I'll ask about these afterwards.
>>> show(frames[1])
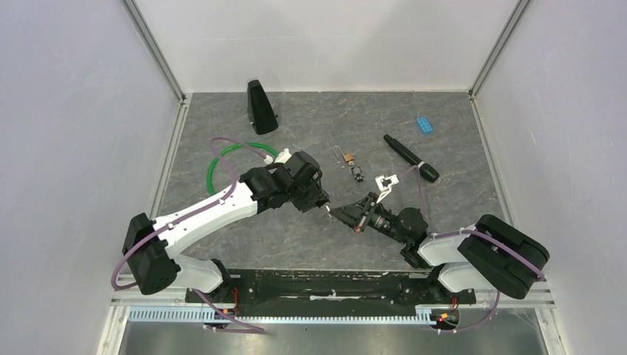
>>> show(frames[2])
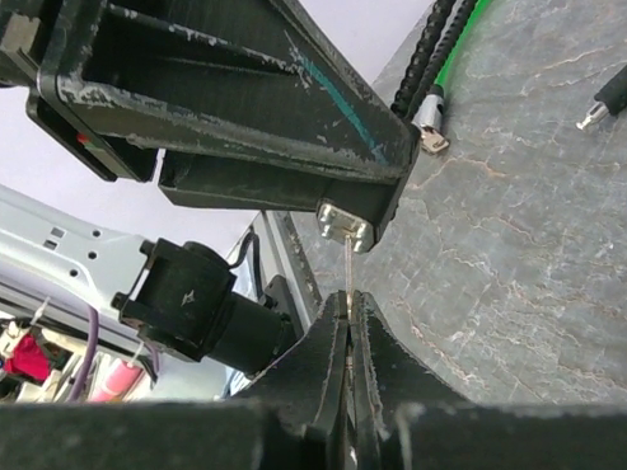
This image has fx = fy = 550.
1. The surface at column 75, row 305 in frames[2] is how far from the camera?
0.796 m
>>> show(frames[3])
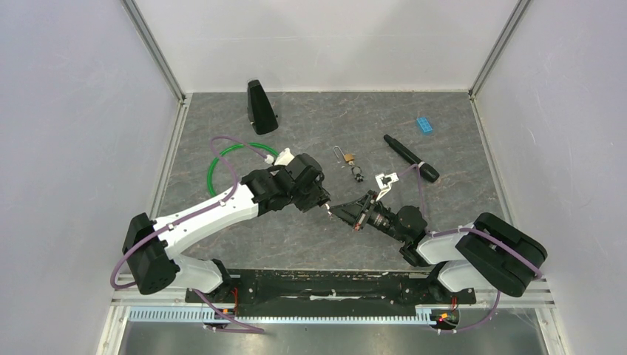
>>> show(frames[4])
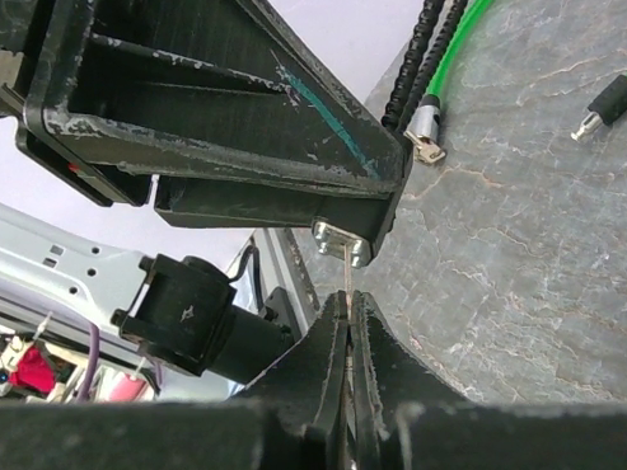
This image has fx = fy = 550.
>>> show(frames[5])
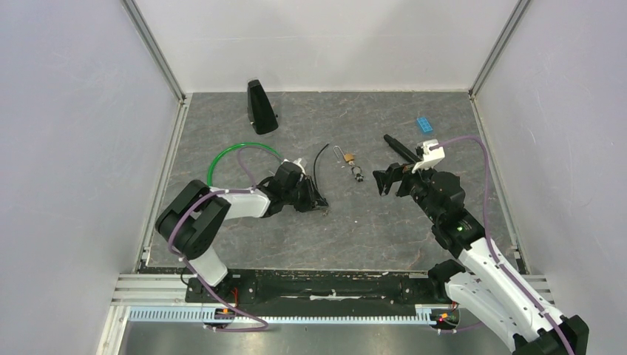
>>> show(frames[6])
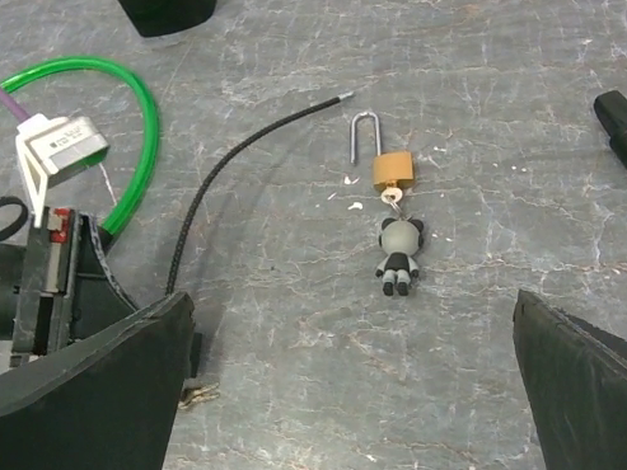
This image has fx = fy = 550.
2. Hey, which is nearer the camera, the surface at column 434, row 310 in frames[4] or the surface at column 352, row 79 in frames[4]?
the surface at column 434, row 310 in frames[4]
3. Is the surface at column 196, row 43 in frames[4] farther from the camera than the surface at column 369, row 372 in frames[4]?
yes
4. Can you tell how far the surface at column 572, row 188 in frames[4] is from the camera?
0.314 m
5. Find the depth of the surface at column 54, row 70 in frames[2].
0.127 m
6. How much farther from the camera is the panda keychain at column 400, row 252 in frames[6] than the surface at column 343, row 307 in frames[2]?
0.239 m
